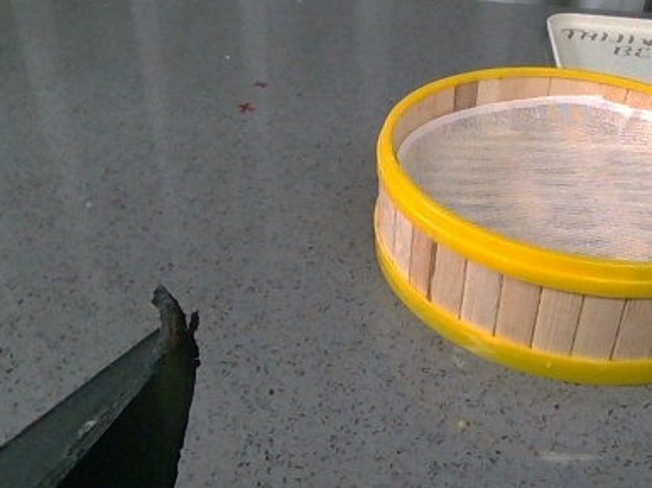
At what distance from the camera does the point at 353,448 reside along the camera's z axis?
274 millimetres

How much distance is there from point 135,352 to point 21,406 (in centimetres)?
23.8

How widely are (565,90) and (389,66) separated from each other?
0.700 ft

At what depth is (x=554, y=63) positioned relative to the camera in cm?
61.2

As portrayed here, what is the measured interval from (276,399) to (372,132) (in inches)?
10.01

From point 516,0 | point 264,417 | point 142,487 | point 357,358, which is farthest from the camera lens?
point 516,0

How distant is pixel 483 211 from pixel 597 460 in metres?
0.14

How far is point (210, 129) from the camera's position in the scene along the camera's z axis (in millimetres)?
504

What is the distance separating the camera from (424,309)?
1.066 feet

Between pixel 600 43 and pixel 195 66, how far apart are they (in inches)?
16.11

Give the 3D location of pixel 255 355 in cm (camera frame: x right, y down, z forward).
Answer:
(-3.1, 5.1, 31.8)

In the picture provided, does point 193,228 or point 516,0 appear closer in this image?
point 193,228

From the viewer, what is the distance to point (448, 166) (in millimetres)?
395

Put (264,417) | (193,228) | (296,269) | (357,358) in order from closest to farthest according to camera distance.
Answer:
(264,417)
(357,358)
(296,269)
(193,228)

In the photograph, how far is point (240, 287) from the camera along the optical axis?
0.36 metres

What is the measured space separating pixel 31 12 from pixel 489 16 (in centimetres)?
48.9

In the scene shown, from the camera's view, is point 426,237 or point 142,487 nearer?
point 142,487

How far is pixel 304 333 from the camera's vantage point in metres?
0.33

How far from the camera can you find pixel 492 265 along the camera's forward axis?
0.907 ft

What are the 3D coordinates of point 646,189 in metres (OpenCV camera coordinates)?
(0.188, -0.031, 0.376)

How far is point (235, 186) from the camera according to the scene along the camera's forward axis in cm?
43.7

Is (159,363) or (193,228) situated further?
(193,228)

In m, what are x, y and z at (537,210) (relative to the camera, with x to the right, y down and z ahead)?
(0.117, -0.018, 0.361)
